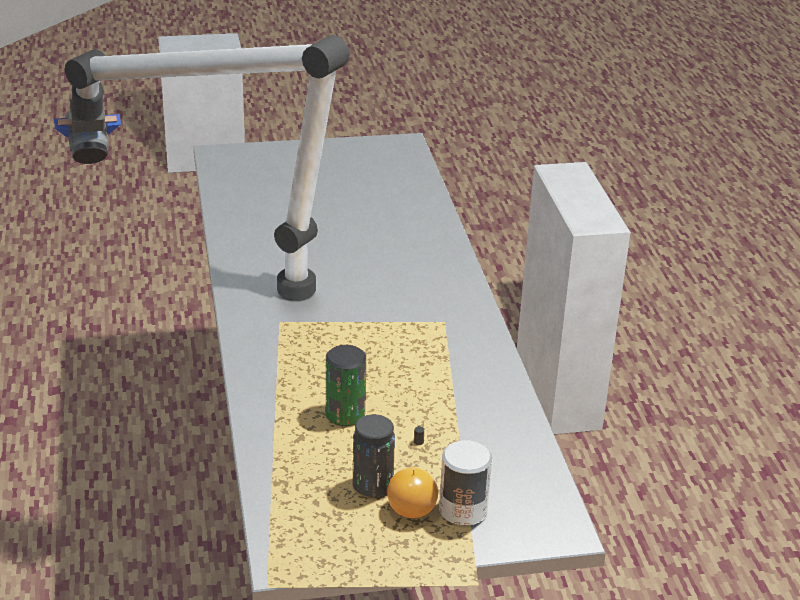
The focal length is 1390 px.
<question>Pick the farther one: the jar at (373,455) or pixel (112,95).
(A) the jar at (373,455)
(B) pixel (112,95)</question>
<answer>B</answer>
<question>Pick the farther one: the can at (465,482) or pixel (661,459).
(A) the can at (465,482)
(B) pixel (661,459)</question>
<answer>B</answer>
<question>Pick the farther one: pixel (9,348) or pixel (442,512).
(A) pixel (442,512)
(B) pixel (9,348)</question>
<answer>B</answer>
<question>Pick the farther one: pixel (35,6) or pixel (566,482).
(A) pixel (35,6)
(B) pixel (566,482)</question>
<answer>A</answer>
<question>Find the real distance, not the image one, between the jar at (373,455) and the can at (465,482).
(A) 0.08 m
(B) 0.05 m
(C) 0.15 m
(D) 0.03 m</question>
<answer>C</answer>
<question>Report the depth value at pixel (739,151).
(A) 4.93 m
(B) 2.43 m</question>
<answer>A</answer>
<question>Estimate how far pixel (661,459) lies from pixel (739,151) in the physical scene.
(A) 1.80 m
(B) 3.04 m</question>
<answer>A</answer>
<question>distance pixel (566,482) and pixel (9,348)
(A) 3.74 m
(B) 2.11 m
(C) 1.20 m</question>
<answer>B</answer>
